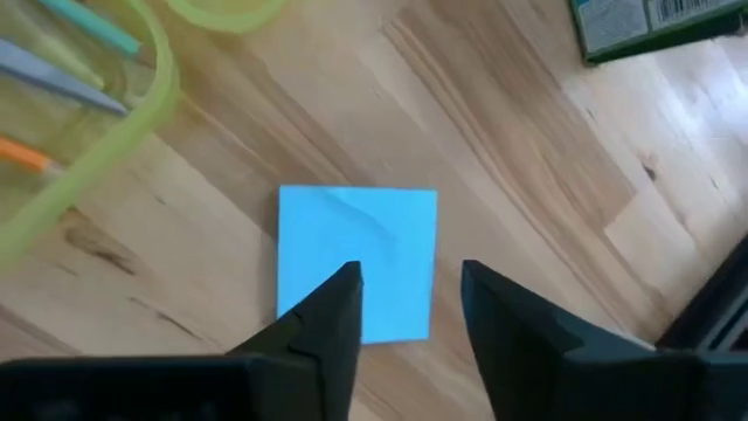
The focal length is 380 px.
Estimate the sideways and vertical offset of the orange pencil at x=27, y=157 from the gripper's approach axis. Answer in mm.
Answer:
146 left; 24 up
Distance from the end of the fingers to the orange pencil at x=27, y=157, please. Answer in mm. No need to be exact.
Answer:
155
